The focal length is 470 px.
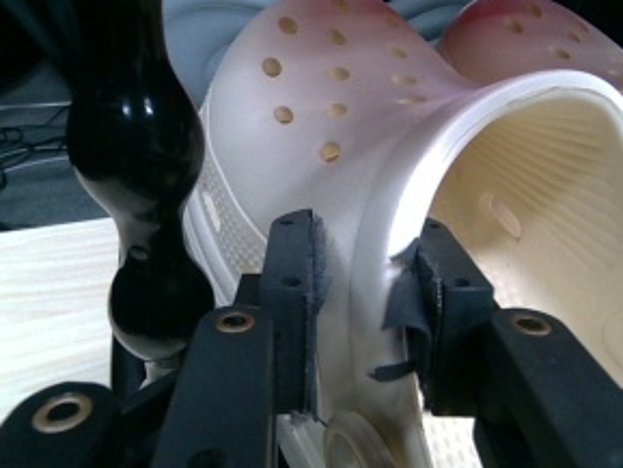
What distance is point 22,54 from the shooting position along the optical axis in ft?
5.94

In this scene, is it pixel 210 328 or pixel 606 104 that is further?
pixel 606 104

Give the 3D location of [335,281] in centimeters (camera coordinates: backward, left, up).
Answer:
(-9.3, -0.5, -0.9)

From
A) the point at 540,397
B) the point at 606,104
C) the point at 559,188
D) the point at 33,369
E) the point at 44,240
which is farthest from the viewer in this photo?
the point at 44,240

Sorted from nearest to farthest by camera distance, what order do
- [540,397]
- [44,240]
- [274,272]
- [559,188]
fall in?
[540,397], [274,272], [559,188], [44,240]

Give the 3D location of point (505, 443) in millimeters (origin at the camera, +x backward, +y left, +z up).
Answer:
(-66, -28, -30)

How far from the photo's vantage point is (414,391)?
8.2 centimetres

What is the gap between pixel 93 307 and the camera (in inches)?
13.66

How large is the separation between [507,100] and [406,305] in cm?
4.9

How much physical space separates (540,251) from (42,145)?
2.02 metres

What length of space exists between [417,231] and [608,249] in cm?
6.4

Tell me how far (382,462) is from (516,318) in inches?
1.38

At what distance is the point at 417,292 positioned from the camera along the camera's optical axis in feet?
0.27

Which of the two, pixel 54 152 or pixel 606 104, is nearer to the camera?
pixel 606 104

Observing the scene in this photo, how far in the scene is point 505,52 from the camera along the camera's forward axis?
0.19 meters

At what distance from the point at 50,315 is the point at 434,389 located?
0.33m

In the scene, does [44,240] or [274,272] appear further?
[44,240]

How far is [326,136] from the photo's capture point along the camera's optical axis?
0.15 meters

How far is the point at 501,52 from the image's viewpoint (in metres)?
0.19

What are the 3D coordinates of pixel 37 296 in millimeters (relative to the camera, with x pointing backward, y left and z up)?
(-351, 205, -47)

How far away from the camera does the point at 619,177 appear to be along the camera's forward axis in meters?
0.11

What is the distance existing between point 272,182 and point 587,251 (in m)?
0.09

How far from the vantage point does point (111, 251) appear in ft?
1.31
